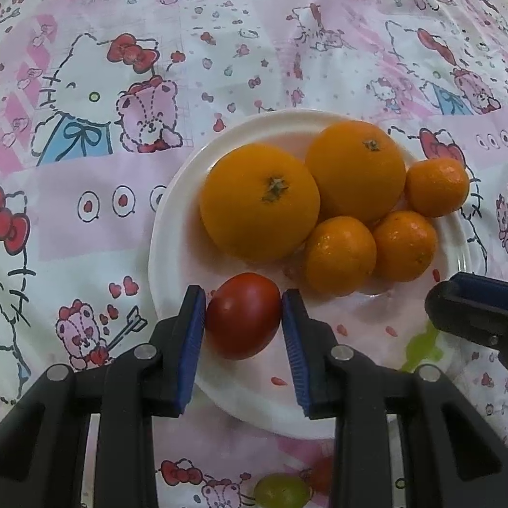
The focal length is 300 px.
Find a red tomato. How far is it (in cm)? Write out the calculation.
Location: (243, 313)
Opposite edges: (210, 300), (275, 333)
Apparent size = √((275 - 210)² + (333 - 300)²) = 73 px
Actual size ≈ 2.9 cm
Depth = focal length · actual size / apparent size = 300 · 2.9 / 73 = 11.9 cm
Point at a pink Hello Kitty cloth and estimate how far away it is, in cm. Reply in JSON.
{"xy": [99, 50], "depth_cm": 19.6}
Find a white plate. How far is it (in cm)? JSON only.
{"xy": [380, 319], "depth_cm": 16.4}
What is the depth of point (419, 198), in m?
0.15
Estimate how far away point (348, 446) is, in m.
0.05
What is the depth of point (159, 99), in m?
0.19
